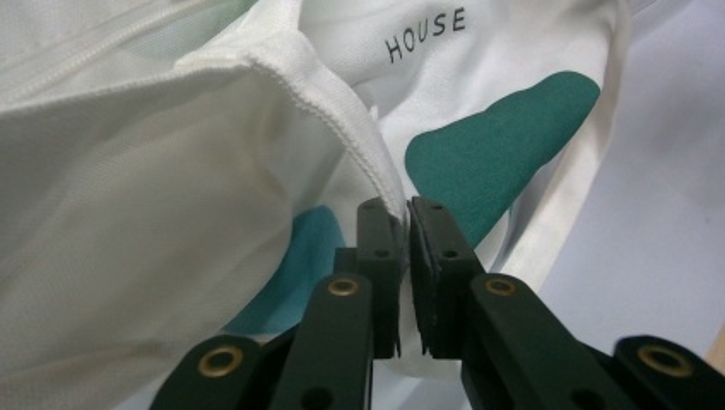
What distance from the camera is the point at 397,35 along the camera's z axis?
17.0 centimetres

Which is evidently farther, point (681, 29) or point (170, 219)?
point (681, 29)

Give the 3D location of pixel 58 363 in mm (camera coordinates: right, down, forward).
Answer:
(-96, 50, 116)

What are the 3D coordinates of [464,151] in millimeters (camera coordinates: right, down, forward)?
(44, -24, 162)

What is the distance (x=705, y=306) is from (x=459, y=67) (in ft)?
0.705

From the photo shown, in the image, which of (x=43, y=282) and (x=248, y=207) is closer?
(x=43, y=282)

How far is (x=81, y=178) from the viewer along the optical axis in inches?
4.54

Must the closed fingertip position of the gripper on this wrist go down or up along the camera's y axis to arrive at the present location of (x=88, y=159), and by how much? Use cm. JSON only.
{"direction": "up", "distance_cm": 2.2}

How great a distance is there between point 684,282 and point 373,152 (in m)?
0.253

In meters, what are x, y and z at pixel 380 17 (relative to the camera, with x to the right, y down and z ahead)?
(0.008, -0.084, 0.165)

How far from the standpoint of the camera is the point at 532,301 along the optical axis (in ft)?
0.217

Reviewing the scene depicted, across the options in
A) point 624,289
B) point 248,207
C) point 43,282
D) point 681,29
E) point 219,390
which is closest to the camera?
point 219,390

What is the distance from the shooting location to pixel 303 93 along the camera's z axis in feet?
0.301

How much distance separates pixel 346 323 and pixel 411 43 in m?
0.151

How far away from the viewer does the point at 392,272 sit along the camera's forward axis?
0.079 m

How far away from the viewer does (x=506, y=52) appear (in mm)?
201

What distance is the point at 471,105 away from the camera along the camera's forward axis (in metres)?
0.189

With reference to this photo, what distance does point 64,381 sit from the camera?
11.8 cm

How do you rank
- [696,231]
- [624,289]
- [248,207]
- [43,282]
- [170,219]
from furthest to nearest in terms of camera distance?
[696,231] → [624,289] → [248,207] → [170,219] → [43,282]

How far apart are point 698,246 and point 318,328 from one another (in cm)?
30.2

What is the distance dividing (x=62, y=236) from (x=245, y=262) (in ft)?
0.216

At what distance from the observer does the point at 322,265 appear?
0.546 ft

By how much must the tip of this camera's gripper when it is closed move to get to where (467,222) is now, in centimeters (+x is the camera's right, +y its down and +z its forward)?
(3.2, 0.0, 3.5)

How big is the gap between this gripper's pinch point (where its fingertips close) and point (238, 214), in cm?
7.7

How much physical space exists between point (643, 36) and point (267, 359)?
18.24 inches

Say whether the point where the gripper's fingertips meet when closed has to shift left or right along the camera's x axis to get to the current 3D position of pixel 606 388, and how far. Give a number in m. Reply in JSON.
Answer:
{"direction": "right", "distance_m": 0.023}
